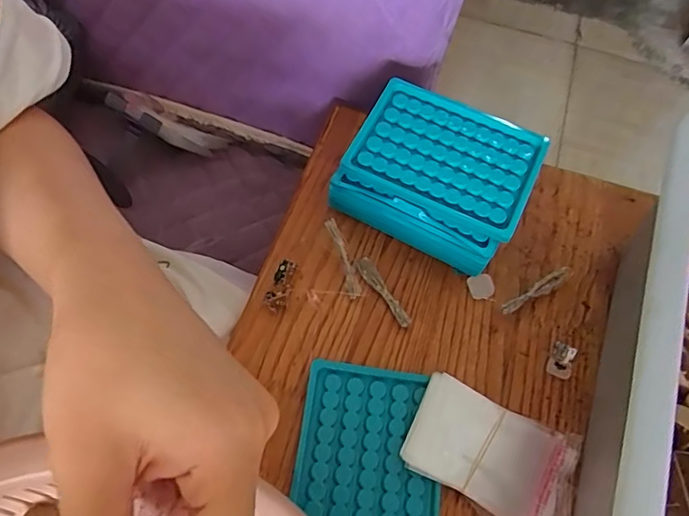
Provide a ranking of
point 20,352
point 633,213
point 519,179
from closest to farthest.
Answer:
point 20,352 < point 519,179 < point 633,213

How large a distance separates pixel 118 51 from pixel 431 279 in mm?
384

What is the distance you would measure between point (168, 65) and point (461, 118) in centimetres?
29.8

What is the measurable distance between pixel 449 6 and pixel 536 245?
0.21m

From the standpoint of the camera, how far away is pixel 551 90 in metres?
1.31

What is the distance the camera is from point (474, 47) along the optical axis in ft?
4.45

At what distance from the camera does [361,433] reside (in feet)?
1.15

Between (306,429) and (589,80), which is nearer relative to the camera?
(306,429)

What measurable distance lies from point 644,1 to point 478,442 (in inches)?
67.58

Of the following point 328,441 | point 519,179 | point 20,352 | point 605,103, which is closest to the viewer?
point 20,352

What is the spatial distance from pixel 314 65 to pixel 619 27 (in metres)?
1.38

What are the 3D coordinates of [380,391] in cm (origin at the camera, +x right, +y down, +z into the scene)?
(2.5, 9.3, 36.1)

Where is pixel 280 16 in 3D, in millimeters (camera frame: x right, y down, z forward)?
(-53, -202, 433)

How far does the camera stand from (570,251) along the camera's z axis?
0.43m

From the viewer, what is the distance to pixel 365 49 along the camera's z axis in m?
0.44

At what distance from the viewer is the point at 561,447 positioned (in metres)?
0.35

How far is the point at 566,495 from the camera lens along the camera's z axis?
13.47 inches

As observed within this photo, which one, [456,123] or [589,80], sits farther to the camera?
[589,80]

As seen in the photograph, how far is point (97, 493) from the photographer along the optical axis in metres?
0.14

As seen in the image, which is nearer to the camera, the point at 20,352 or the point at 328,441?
the point at 20,352

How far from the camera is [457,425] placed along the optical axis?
0.34 meters

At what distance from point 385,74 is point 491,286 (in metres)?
0.21

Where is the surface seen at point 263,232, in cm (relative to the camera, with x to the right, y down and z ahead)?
(-8.1, -2.5, 51.8)
